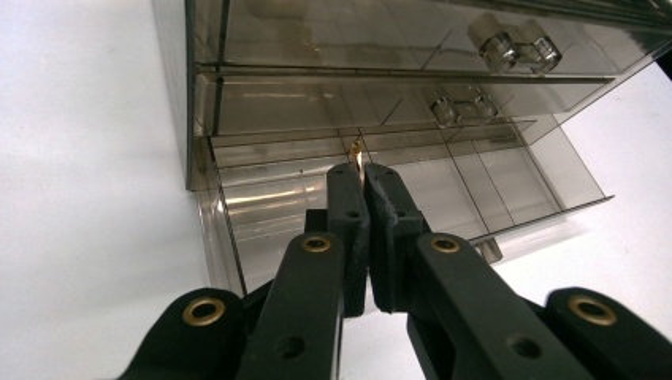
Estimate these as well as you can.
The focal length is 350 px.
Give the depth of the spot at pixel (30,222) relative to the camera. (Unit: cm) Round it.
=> 12
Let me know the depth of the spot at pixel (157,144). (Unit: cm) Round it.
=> 15
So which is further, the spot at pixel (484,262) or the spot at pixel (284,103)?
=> spot at pixel (284,103)
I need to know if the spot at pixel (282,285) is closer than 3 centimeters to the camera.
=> no
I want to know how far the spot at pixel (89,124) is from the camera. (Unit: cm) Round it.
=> 15
